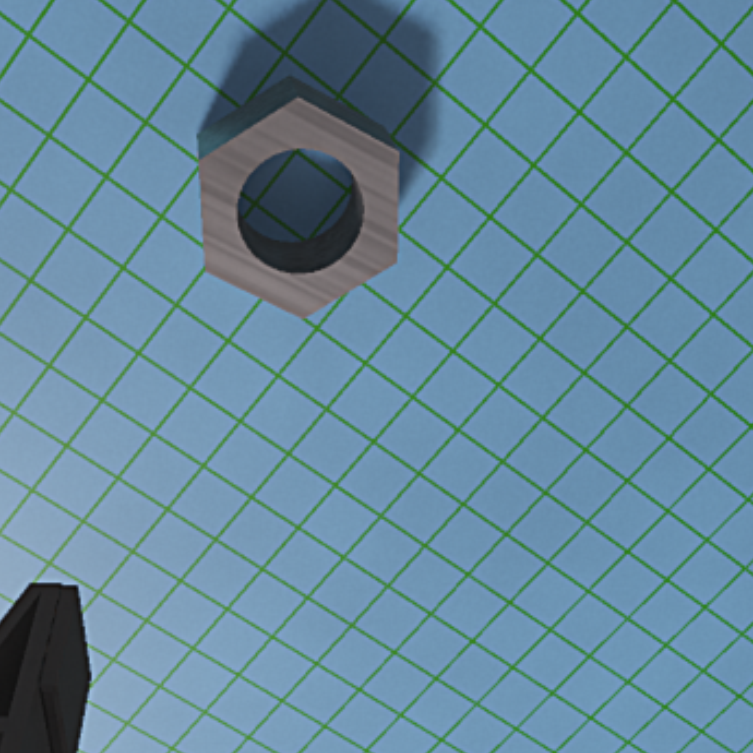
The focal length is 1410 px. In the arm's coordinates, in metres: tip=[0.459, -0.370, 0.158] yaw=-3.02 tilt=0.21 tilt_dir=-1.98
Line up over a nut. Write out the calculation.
Nut: pixel (319, 256)
Where the gripper would land: (320, 269)
Gap right in the image ≈ -0.001 m
Gap up in the image ≈ 0.006 m
Image right, in the arm's axes = (cos(yaw), sin(yaw)) = (cos(-3.02), sin(-3.02)) = (-0.993, -0.121)
Image up, in the arm's axes = (-sin(yaw), cos(yaw)) = (0.121, -0.993)
Move = gap right · image right + gap up · image up = -0.001 · (-0.993, -0.121) + 0.006 · (0.121, -0.993) = (0.002, -0.006) m
Target = tip + move = (0.459, -0.370) + (0.002, -0.006) = (0.461, -0.376) m
Length of the move = √(0.002² + (-0.006)²) = 0.006 m
Lined up to begin with (within 0.02 m)? 0.006 < 0.02, so yes
